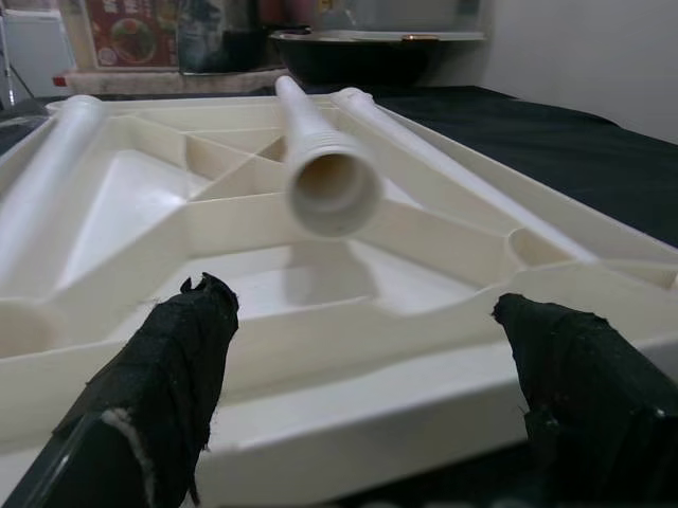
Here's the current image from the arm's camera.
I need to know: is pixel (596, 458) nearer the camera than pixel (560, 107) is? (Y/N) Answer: Y
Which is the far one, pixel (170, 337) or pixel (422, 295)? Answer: pixel (422, 295)
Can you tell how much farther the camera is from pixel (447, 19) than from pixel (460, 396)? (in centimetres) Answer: 63.2
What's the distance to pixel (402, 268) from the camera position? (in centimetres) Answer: 23.1
